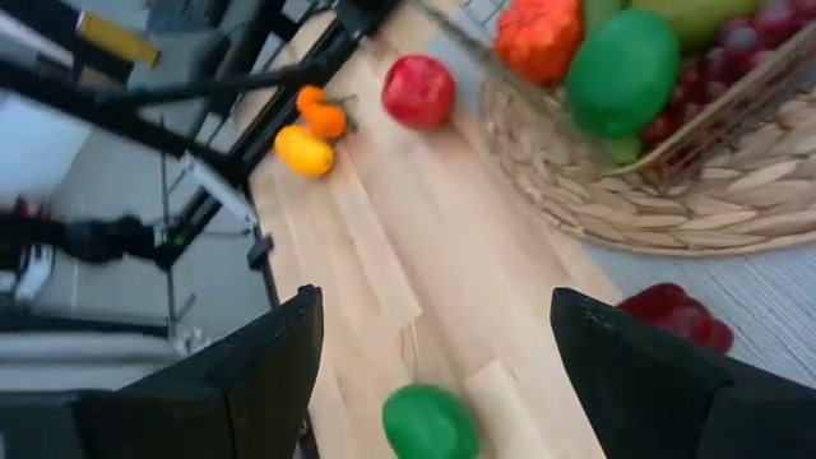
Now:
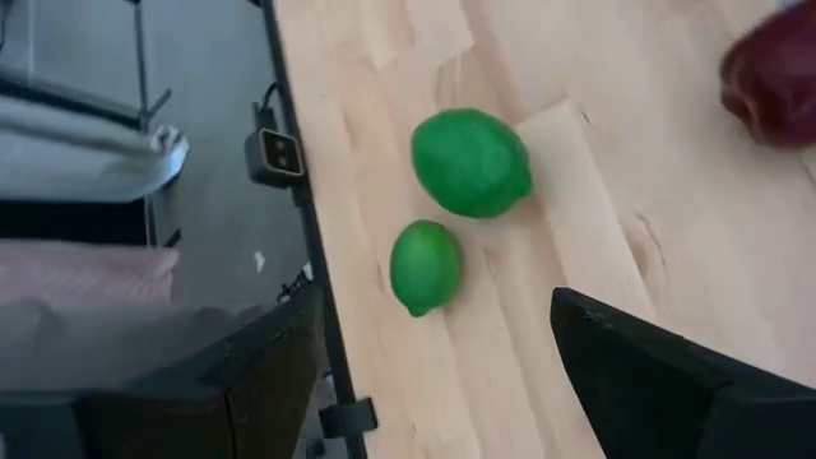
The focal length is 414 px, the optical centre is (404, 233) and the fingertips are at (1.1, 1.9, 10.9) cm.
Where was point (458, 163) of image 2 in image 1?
[417, 440]
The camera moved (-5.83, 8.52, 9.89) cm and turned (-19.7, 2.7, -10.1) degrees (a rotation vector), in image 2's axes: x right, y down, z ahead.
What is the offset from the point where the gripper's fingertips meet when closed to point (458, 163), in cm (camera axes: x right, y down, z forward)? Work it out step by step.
Match in image 1: (417, 440)
Lens distortion: small
With the camera's turn undone = (417, 440) rotated by (19.7, -2.7, 10.1) degrees = (376, 281)
Shift in y = 281 - 163 = 118 px
Pixels from centre = 281 - 233 = 48 px
Depth = (focal length * move down - pixels from centre * move ahead) / shift = (414 * 8.52 - 48 * 9.89) / 118 = (3527.28 - 474.72) / 118 = 3052.56 / 118 = 25.9 cm
Right of the camera = (x - centre x) * depth / focal length = (458 - 404) * 25.9 / 414 = 3.4 cm
Down from the camera = (y - centre y) * depth / focal length = (163 - 233) * 25.9 / 414 = -4.4 cm
From the fingertips = (right, down, depth) - fingertips = (3.4, -4.4, 25.9) - (1.1, 1.9, 10.9) = (2.3, -6.3, 15.0) cm
Between the fingers? no
